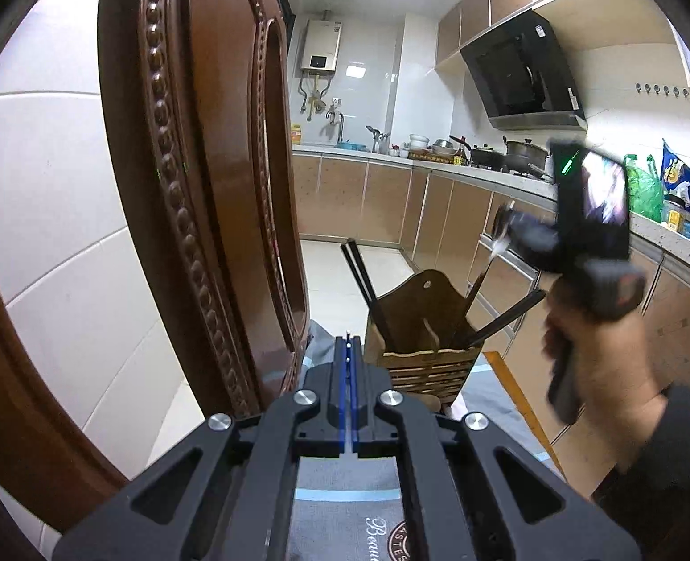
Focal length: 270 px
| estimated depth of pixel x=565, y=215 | 14 centimetres |
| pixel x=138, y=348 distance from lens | 55 centimetres |
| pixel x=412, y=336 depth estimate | 36 centimetres |
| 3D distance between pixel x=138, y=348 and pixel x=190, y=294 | 65 centimetres |
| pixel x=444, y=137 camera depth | 207 centimetres |
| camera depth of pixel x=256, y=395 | 19 centimetres |
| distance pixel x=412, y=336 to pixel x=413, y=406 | 30 centimetres |
